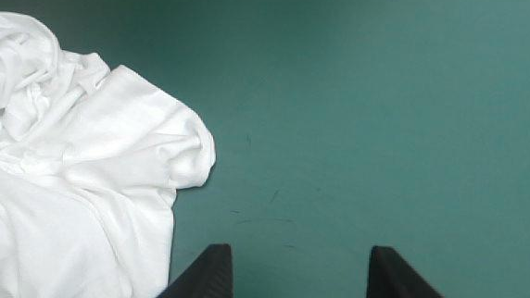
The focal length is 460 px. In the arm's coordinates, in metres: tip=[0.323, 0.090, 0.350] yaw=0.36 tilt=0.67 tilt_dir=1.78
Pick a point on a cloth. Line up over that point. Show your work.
Cloth: at (99, 147)
Going straight down, the gripper lands at: (256, 290)
Offset right in the picture ≈ -0.133 m
Offset up in the picture ≈ 0.111 m
Picture right, in the arm's axes = (cos(yaw), sin(yaw)) = (cos(0.36), sin(0.36)) = (0.936, 0.352)
Picture up, in the arm's axes = (-sin(yaw), cos(yaw)) = (-0.352, 0.936)
Move = offset right * picture right + offset up * picture up = -0.133 * (0.936, 0.352) + 0.111 * (-0.352, 0.936) = (-0.164, 0.057) m
Target = tip + move = (0.323, 0.090) + (-0.164, 0.057) = (0.159, 0.147) m
Length of the move = sqrt((-0.164)^2 + 0.057^2) = 0.174 m
Already lined up (within 0.02 m)? 0.174 >= 0.02, so no
